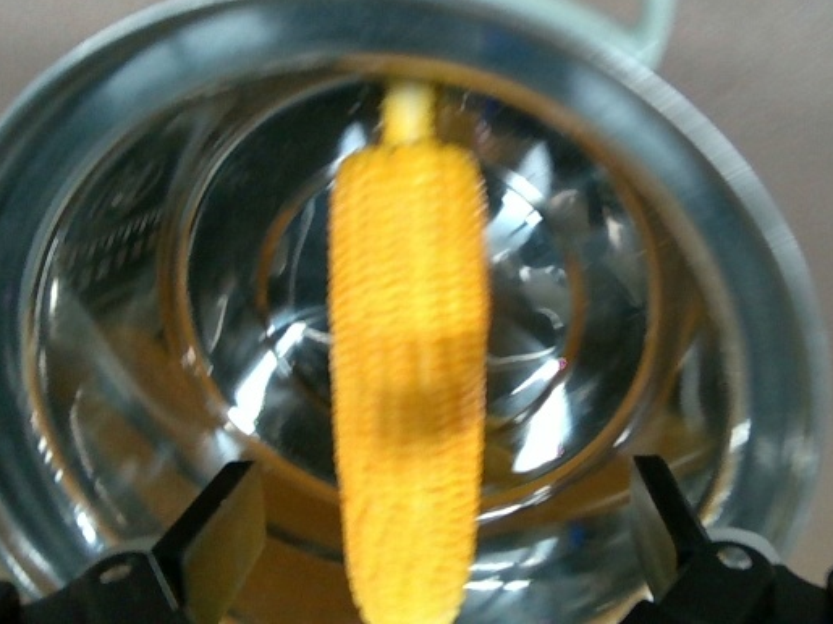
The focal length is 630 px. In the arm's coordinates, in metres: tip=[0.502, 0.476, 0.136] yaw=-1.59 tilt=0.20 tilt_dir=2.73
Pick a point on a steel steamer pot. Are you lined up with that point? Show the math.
Steel steamer pot: pixel (151, 333)
Where the gripper would land: (463, 397)
Error right in the picture ~ -0.124 m
Error up in the picture ~ 0.001 m
Picture right, in the arm's axes = (cos(yaw), sin(yaw)) = (cos(-1.59), sin(-1.59)) = (-0.019, -1.000)
Picture up, in the arm's axes = (-sin(yaw), cos(yaw)) = (1.000, -0.019)
Move = error right * picture right + error up * picture up = -0.124 * (-0.019, -1.000) + 0.001 * (1.000, -0.019) = (0.003, 0.124) m
New position = tip + move = (0.502, 0.476) + (0.003, 0.124) = (0.505, 0.600) m
Length of the move = sqrt(0.003**2 + 0.124**2) = 0.124 m
Lined up (within 0.02 m)? 0.124 >= 0.02, so no
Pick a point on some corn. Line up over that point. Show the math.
Corn: pixel (410, 299)
Where the gripper would land: (463, 397)
Error right in the picture ~ -0.016 m
Error up in the picture ~ 0.032 m
Picture right, in the arm's axes = (cos(yaw), sin(yaw)) = (cos(-1.59), sin(-1.59)) = (-0.019, -1.000)
Picture up, in the arm's axes = (-sin(yaw), cos(yaw)) = (1.000, -0.019)
Move = error right * picture right + error up * picture up = -0.016 * (-0.019, -1.000) + 0.032 * (1.000, -0.019) = (0.032, 0.015) m
New position = tip + move = (0.502, 0.476) + (0.032, 0.015) = (0.534, 0.491) m
Length of the move = sqrt(0.032**2 + 0.015**2) = 0.035 m
Lined up before moving (within 0.02 m)? 0.035 >= 0.02, so no
